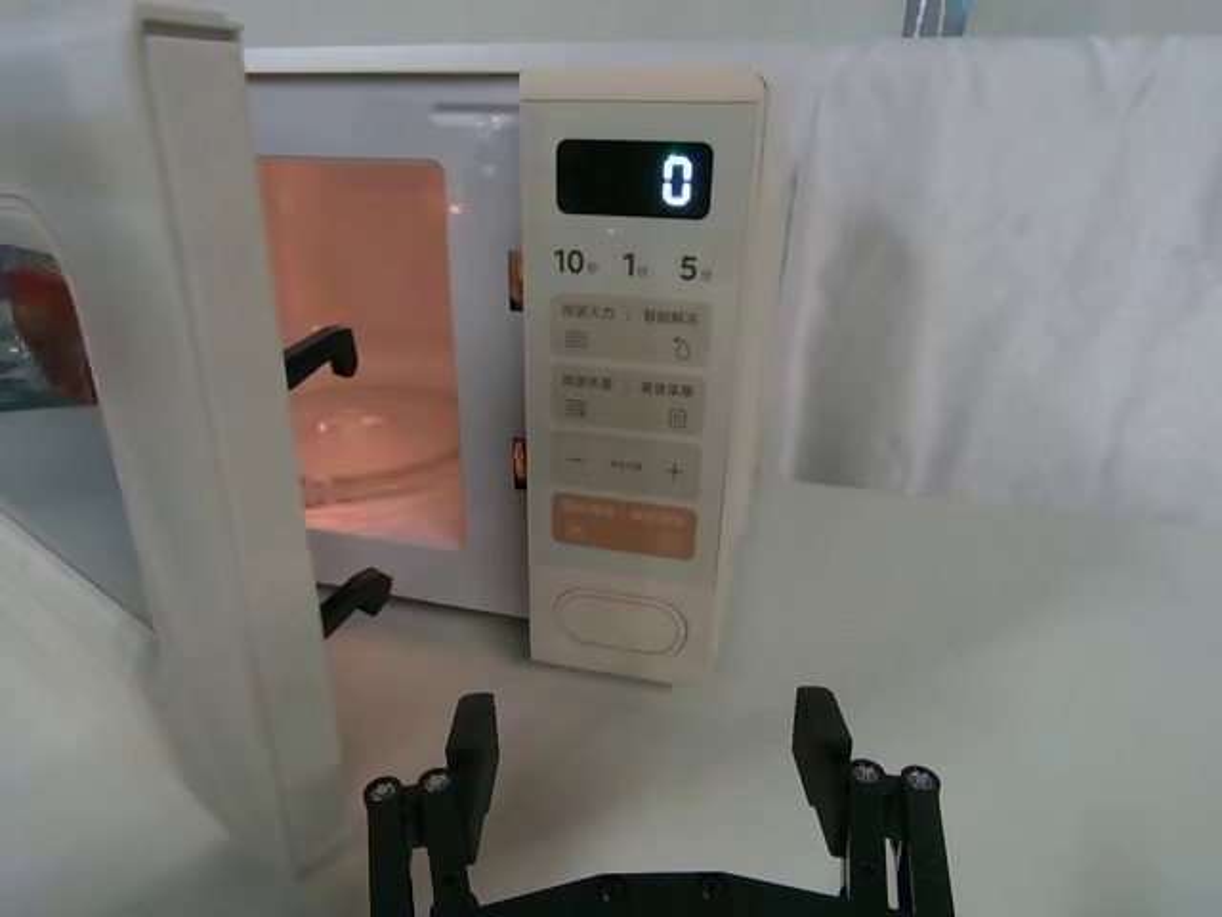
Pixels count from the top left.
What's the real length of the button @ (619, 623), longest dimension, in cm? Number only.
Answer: 5.7
